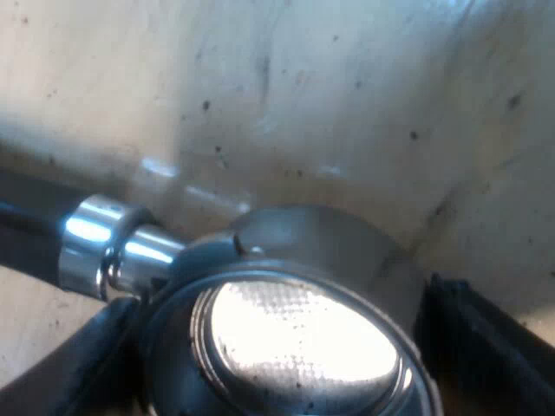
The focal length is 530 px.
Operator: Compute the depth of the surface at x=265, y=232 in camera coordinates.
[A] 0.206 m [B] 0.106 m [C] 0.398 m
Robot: B
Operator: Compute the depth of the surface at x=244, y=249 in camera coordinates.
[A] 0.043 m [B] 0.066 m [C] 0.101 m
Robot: C
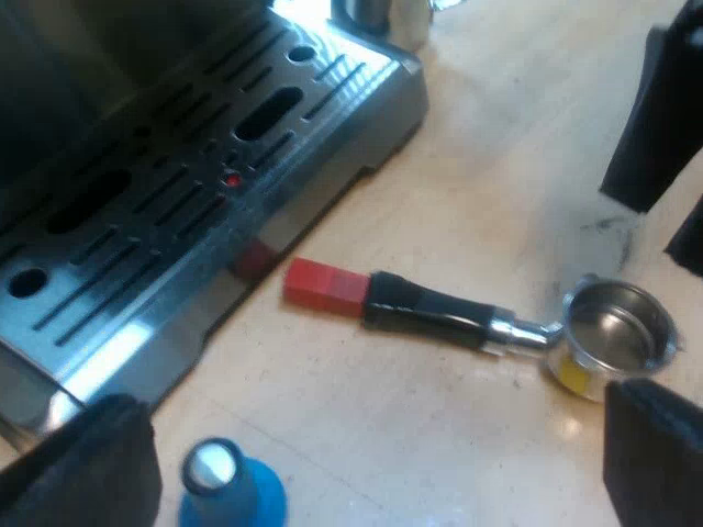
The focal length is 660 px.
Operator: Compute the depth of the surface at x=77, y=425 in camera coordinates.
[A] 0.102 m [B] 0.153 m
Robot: A
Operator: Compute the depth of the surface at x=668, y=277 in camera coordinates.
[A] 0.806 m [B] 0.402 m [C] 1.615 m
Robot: B
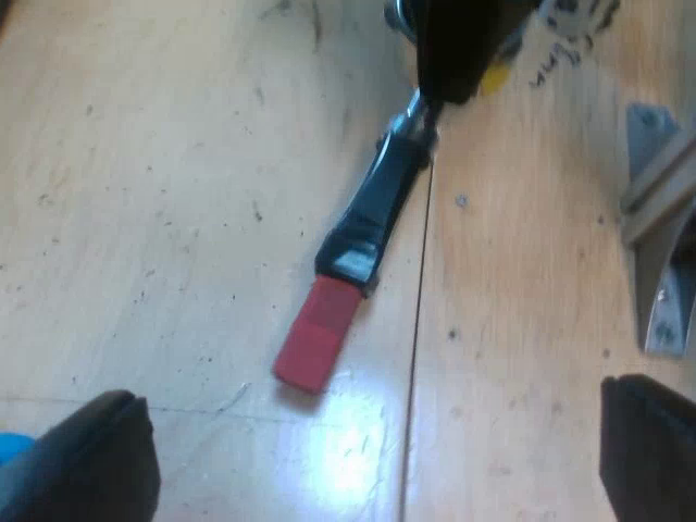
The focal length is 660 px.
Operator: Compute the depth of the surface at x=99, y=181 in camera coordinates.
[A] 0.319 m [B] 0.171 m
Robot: A
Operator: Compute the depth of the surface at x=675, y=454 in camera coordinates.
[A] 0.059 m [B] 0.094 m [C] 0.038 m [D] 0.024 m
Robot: B
